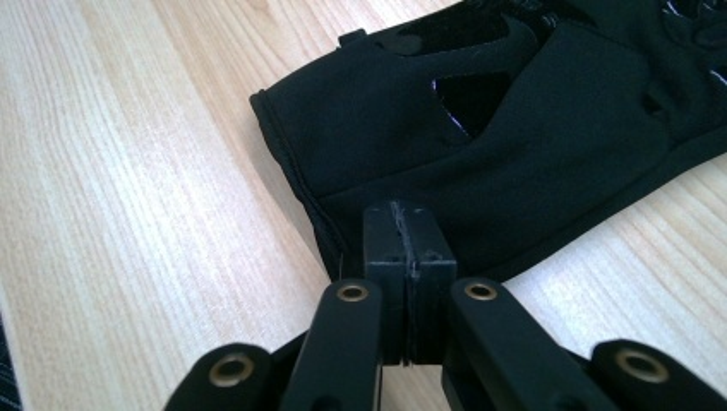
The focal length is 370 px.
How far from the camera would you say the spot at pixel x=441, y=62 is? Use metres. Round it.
About 0.11 m.
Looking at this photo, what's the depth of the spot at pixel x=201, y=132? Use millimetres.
About 131 mm.
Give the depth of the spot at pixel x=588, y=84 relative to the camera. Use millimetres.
About 104 mm.
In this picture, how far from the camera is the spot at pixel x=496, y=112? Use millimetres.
About 102 mm.
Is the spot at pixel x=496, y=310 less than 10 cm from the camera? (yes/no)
Yes.
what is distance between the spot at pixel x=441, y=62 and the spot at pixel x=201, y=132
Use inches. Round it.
About 3 in.
